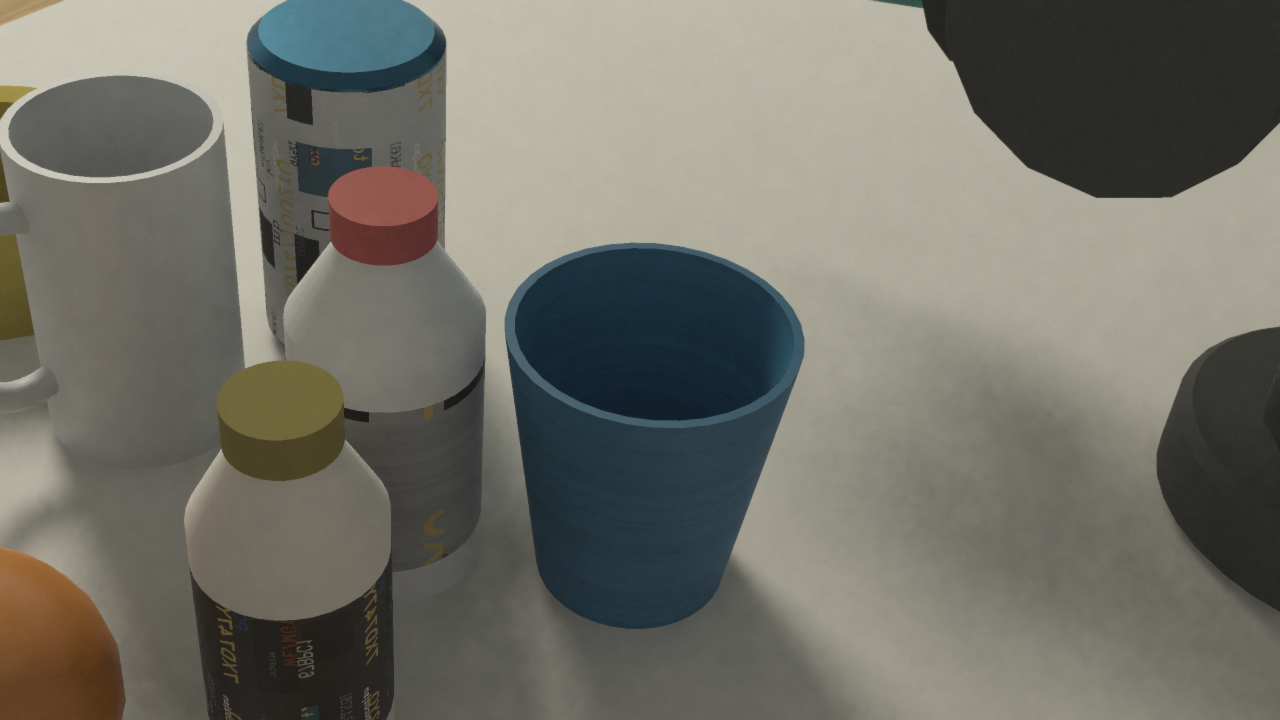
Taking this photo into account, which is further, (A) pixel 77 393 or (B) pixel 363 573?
(A) pixel 77 393

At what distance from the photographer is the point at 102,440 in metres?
0.545

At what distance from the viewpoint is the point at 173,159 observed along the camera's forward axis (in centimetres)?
54.9

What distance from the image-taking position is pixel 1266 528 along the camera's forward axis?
1.736 ft

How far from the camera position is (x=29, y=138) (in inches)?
20.47

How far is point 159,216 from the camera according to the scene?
496mm

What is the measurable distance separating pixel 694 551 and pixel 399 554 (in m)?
0.090

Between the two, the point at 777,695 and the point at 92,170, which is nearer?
the point at 777,695

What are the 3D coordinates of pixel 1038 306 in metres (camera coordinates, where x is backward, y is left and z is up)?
(-0.668, -0.162, 0.022)

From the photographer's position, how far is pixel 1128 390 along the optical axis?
630mm

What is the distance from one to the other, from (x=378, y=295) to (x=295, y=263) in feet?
0.427

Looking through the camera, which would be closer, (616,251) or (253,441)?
(253,441)

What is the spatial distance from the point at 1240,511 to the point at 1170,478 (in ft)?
0.126

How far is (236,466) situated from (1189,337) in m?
0.415

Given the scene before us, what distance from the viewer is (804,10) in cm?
85.9

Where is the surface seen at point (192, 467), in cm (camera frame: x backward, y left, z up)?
(-55.5, 15.1, -3.6)

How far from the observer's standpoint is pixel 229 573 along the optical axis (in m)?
0.402

